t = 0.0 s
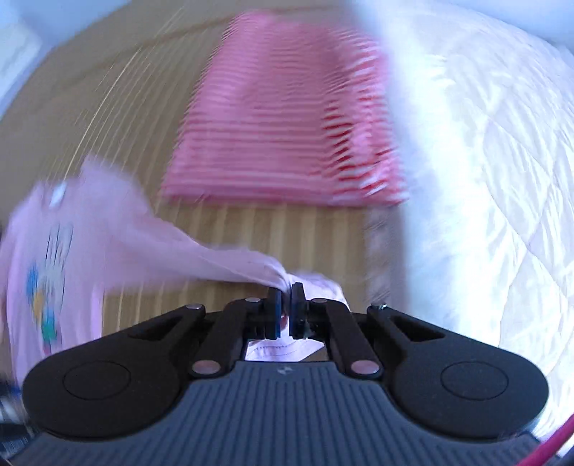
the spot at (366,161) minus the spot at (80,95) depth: -19.3cm
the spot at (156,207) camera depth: 24.6cm
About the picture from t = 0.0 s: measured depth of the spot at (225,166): 23.8cm
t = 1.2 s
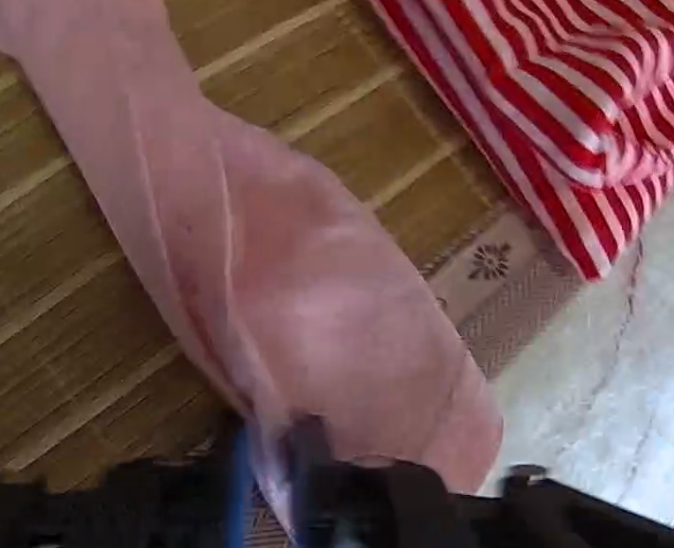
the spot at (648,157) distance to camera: 18.5cm
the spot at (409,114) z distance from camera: 18.3cm
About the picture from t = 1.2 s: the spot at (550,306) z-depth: 18.9cm
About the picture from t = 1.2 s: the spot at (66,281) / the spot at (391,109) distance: 9.2cm
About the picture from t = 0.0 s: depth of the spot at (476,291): 18.8cm
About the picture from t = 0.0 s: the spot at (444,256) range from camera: 20.6cm
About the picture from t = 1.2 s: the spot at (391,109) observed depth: 18.1cm
